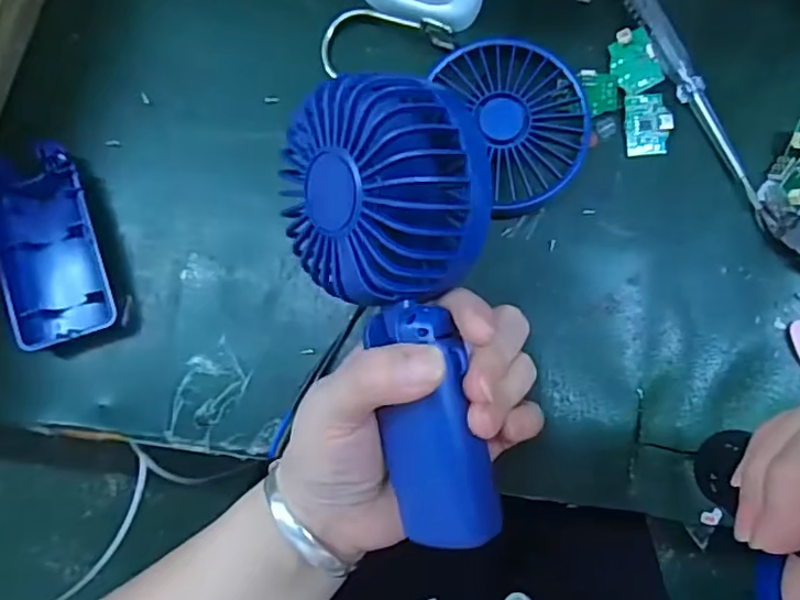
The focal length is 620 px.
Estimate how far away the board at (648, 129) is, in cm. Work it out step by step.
Endpoints: (648, 93), (648, 156)
Actual span ~ 3.2 cm
Span in the image = 156 - 93 = 63 px
Distance from the camera = focal length * actual span / span in the image = 620 * 3.2 / 63 = 31.5 cm
